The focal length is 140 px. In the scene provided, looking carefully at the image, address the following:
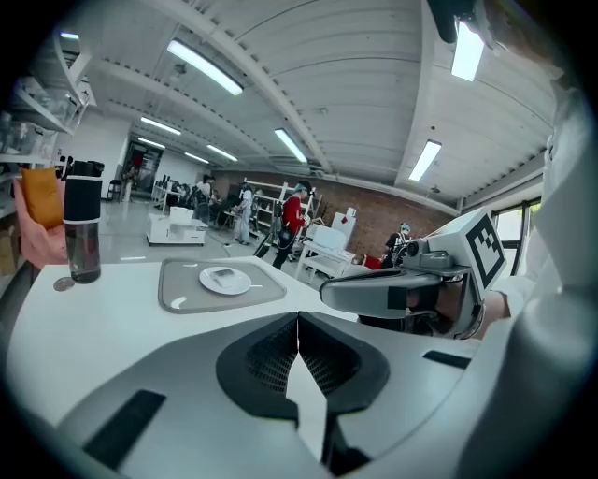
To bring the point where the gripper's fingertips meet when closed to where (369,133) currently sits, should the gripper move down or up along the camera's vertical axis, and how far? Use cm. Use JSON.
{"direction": "up", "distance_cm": 219.7}

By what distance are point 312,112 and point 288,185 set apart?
2.698m

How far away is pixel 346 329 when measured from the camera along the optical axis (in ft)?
0.238

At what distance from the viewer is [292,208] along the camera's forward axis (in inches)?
72.84

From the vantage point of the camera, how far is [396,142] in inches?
84.49

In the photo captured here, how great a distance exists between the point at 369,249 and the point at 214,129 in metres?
5.934

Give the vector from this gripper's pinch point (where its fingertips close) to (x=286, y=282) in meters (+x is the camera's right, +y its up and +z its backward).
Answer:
(-0.054, -0.110, -0.440)

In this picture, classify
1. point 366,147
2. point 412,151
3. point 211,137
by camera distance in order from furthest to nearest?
point 211,137
point 366,147
point 412,151

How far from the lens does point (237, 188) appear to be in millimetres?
5163

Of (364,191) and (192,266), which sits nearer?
(192,266)

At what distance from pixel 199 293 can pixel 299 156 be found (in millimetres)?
3952

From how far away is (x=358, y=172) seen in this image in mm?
3904

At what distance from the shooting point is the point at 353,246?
3.926 metres

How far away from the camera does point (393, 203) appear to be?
11.883ft

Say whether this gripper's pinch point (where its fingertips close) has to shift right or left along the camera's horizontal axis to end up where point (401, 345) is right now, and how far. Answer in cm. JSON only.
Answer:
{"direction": "right", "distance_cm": 4.1}

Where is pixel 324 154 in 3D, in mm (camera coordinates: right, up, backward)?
(755, 2442, -3606)

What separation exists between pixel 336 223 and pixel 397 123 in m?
2.573

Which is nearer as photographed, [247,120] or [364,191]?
[247,120]

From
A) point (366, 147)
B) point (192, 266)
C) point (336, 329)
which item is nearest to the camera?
point (336, 329)

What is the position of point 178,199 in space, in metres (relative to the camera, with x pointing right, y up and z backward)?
(-4.584, 1.597, -4.400)

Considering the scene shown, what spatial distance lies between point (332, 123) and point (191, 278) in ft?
11.033

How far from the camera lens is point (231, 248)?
3.000 metres

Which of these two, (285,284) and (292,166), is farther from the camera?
(292,166)

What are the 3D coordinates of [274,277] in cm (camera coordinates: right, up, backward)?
(-9.5, -14.6, -55.3)

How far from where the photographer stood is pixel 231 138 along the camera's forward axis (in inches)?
148.51

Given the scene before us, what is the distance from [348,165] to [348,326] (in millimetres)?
4513

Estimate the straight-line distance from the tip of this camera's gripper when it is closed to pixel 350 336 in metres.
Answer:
0.049
